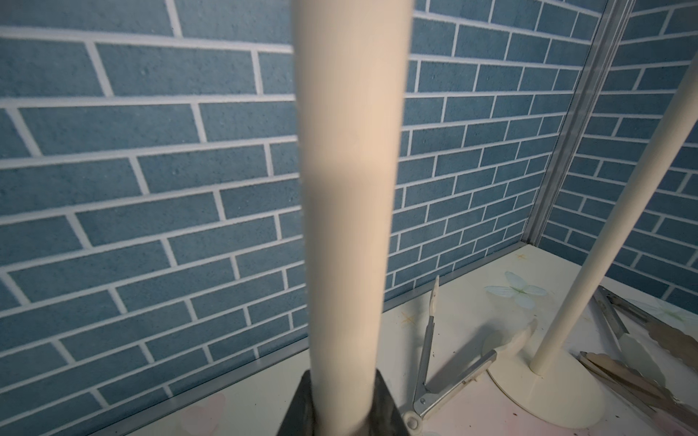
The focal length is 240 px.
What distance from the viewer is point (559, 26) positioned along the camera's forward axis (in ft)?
1.414

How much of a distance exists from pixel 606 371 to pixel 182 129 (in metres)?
0.608

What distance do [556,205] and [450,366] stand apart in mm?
562

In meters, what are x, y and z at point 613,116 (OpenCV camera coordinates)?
(0.587, -0.238, 0.525)

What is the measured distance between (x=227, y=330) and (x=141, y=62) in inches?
12.36

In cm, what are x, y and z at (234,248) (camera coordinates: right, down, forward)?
(-13.9, 1.8, 31.6)

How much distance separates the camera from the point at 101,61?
0.658 ft

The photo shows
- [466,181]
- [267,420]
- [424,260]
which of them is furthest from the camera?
[424,260]

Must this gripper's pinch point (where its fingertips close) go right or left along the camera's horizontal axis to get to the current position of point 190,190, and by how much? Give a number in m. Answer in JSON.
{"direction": "left", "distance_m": 0.165}

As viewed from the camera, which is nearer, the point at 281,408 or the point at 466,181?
the point at 281,408

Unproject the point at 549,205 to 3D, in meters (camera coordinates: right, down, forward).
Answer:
(0.549, -0.071, 0.643)

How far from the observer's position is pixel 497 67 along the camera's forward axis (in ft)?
1.314

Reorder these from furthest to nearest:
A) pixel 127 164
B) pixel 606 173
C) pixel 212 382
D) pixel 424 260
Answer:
1. pixel 606 173
2. pixel 424 260
3. pixel 212 382
4. pixel 127 164

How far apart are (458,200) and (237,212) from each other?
417 mm

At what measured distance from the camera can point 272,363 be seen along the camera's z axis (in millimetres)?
380

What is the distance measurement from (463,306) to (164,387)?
50.9cm

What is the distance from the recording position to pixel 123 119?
0.723ft

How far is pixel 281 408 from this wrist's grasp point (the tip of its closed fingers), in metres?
0.283

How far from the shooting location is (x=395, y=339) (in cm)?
40.3

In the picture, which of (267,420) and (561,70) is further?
(561,70)

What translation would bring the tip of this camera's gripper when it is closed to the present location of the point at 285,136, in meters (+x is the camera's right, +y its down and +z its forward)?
(-0.066, -0.157, 0.193)

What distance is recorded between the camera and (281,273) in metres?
0.365

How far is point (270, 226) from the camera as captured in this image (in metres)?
0.326

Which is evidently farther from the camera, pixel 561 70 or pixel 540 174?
pixel 540 174

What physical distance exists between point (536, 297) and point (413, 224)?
11.34 inches

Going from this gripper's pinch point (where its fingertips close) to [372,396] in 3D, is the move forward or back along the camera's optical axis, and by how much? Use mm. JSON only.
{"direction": "back", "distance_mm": 21}

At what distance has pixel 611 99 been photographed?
0.523 meters
